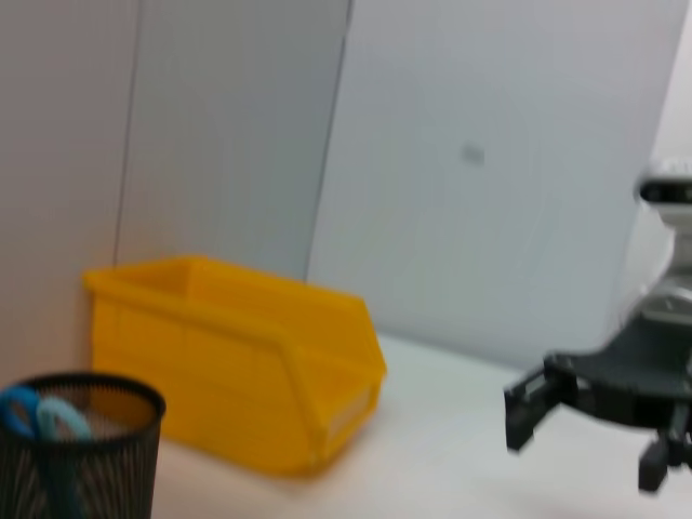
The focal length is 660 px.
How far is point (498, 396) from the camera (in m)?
0.726
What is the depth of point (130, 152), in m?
0.532
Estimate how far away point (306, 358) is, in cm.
58.3
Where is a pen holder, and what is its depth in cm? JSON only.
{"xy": [76, 455], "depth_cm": 29.8}
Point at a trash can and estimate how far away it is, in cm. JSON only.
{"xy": [239, 358], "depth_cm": 46.8}
